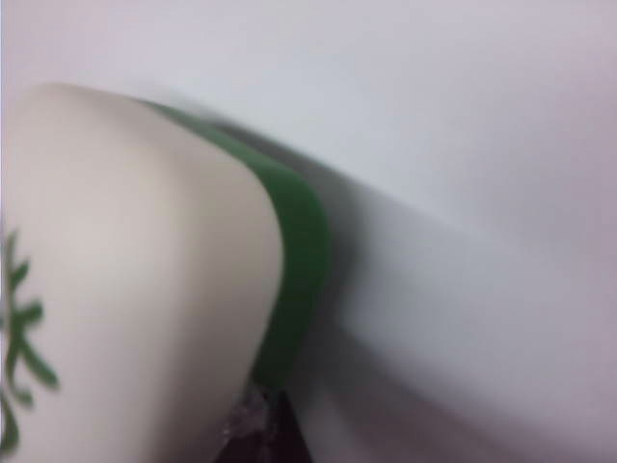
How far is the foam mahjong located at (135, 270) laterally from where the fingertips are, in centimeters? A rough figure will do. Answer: left 2
